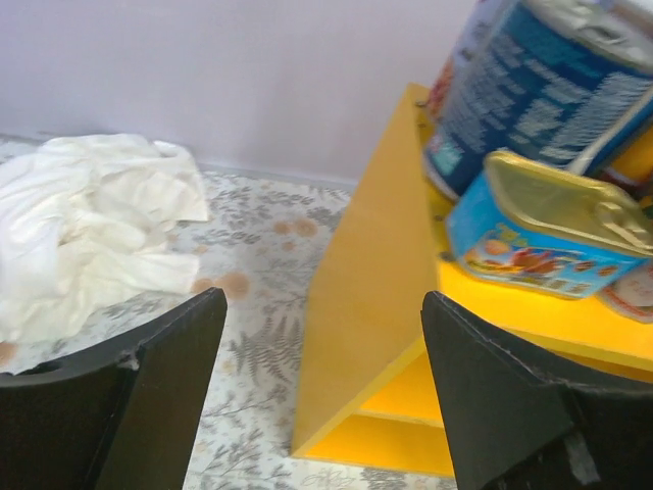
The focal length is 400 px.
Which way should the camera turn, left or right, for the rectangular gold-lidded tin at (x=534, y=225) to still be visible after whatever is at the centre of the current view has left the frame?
Right
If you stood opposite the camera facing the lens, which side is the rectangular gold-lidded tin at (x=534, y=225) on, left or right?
Left
